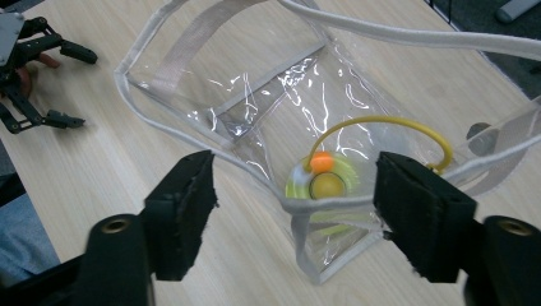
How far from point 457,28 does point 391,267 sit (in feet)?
3.835

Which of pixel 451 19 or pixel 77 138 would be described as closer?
pixel 77 138

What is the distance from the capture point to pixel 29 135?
36.9cm

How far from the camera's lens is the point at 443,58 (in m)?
0.380

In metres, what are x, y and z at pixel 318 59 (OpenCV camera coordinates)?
(0.066, -0.129, 0.381)

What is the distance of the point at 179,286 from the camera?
316mm

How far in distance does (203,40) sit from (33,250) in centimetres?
33.7

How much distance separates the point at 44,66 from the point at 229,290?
40.3cm

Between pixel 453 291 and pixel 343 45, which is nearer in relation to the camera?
pixel 453 291

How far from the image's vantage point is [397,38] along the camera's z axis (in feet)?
0.569

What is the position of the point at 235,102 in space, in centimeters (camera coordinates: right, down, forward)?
(-4.6, -6.6, 36.7)

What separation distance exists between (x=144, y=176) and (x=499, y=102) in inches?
18.59

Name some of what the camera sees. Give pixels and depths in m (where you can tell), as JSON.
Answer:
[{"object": "yellow cord", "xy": [384, 119]}, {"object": "toy", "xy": [328, 185], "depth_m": 0.330}]

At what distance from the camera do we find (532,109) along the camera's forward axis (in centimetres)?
17.1

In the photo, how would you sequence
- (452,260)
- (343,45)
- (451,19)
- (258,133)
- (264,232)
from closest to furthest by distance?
(452,260)
(264,232)
(258,133)
(343,45)
(451,19)

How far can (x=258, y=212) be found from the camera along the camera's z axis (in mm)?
335

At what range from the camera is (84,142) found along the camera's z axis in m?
0.365

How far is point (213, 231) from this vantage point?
33.1 centimetres
